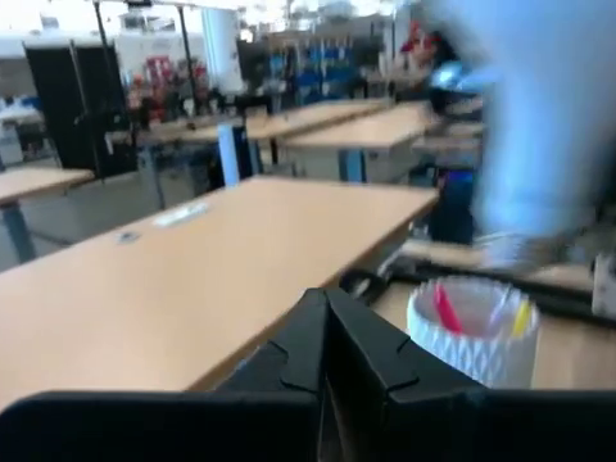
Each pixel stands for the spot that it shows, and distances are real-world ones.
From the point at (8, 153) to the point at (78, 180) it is 2.3 m.
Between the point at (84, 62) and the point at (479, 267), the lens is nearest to the point at (479, 267).
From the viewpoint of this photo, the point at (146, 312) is 0.7 m away.
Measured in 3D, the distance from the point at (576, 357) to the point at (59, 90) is 3.9 m.
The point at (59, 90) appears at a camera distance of 3.3 m.
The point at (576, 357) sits 0.5 m from the camera.
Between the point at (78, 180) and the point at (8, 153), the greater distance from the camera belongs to the point at (8, 153).
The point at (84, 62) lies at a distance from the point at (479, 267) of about 3.7 m.
